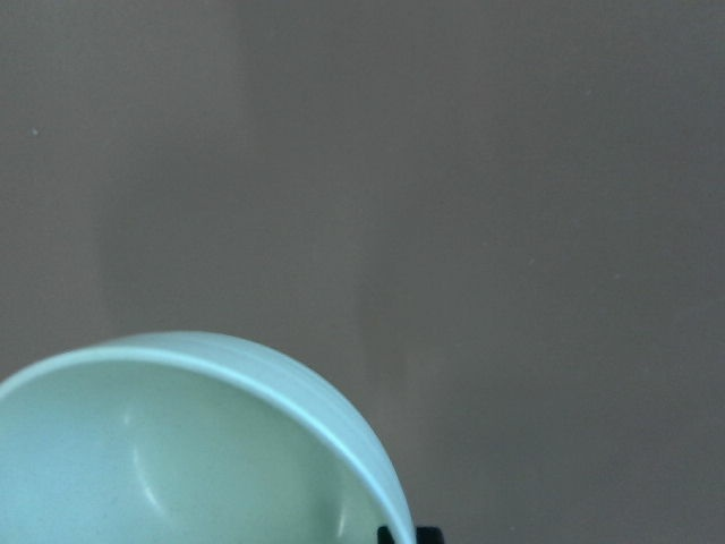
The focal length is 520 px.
How far is the surface at x=327, y=81 from where the picture was taken (millimeters)?
Answer:
200 mm
How far is the surface at x=62, y=414 from where the picture was taken (millimeters)?
Answer:
161 mm
How far is the surface at x=416, y=195 from where the picture was taken (millimeters)?
Answer:
197 mm
How far is the surface at x=619, y=299 from where the picture was taken (millimeters)?
Answer:
180 mm
